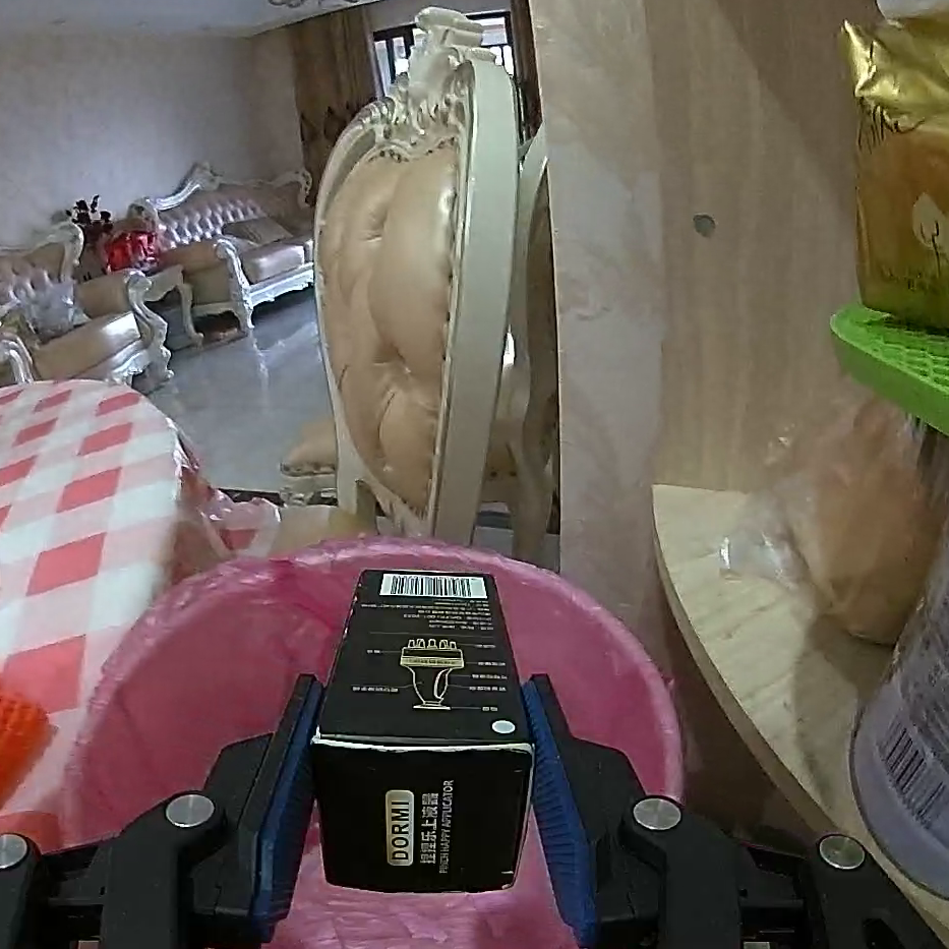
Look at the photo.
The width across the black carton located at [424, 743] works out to 4 centimeters.
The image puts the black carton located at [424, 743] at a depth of 10 centimeters.
